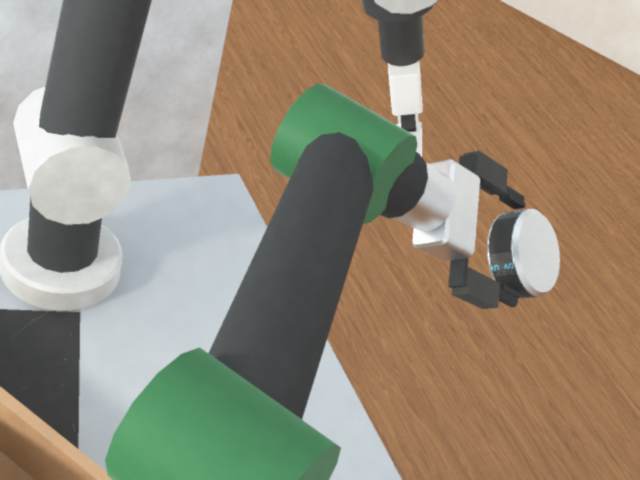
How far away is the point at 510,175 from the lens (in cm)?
315.3

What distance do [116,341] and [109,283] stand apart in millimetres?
70

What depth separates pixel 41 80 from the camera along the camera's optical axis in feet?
4.305

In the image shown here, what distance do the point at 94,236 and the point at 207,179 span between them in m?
0.278

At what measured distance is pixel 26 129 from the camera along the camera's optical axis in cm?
100.2

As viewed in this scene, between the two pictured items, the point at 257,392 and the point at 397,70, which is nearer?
the point at 257,392

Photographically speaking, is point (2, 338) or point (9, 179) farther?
point (9, 179)

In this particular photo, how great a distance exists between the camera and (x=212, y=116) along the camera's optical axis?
300.9 centimetres

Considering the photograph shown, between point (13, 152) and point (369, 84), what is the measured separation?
2.129m

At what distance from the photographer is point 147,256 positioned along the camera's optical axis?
3.900 ft

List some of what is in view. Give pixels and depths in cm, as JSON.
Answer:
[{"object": "can", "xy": [523, 252], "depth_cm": 91.9}]

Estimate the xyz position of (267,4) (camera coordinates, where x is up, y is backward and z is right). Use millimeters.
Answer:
(871, -3636, -194)

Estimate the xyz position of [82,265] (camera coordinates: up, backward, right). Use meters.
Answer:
(-0.028, -1.093, -0.264)

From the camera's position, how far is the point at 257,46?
3.389m

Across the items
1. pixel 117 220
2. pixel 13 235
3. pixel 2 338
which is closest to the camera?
pixel 2 338

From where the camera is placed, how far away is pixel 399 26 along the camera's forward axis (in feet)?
3.477

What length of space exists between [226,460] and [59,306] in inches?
26.72

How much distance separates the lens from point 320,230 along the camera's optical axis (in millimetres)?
619
